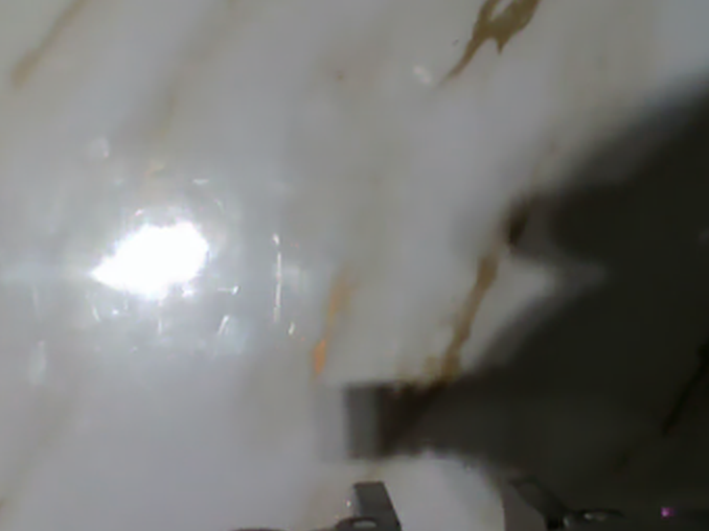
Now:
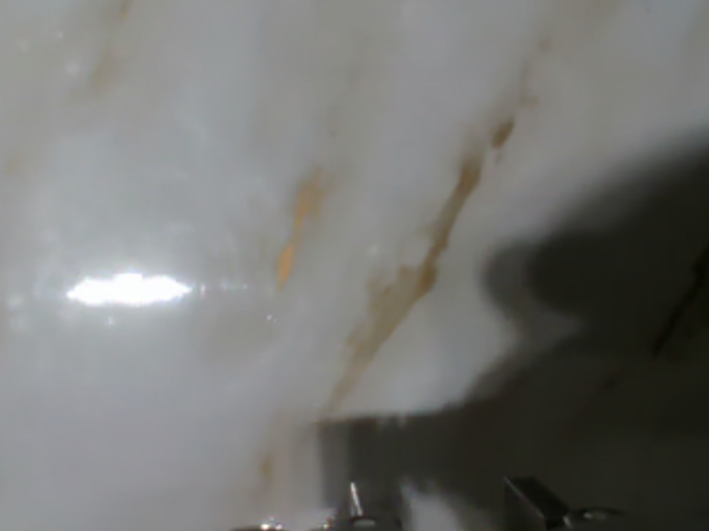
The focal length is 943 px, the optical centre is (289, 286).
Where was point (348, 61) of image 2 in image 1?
[372, 168]
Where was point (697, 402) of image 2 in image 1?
[704, 475]
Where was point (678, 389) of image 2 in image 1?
[686, 463]
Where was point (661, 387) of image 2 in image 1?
[670, 462]
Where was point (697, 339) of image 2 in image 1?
[703, 417]
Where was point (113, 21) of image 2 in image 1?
[155, 138]
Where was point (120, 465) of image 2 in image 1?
out of view
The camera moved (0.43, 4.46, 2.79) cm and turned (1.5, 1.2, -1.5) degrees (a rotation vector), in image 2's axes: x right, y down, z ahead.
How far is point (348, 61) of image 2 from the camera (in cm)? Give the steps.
Match in image 1: (372, 168)
Lens distortion: small
Without the rotation = (372, 168) rotated by (-1.5, -1.2, 1.5) degrees = (355, 195)
Shift in y = 195 - 61 = 134 px
Pixels from centre = 195 - 286 = -91 px
Depth = (focal length × move down - pixels from centre × move ahead) / shift = (943 × 4.46 - (-91) × 2.79) / 134 = (4205.78 - (-253.89)) / 134 = 4459.67 / 134 = 33.3 cm
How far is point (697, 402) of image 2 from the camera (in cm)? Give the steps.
Match in image 1: (704, 475)
Lens distortion: small
Without the rotation = (704, 475) rotated by (-1.5, -1.2, 1.5) degrees = (678, 510)
Shift in y = 510 - 402 = 108 px
Pixels from centre = 510 - 286 = 224 px
Depth = (focal length × move down - pixels from centre × move ahead) / shift = (943 × 4.46 - 224 × 2.79) / 108 = (4205.78 - 624.96) / 108 = 3580.82 / 108 = 33.2 cm
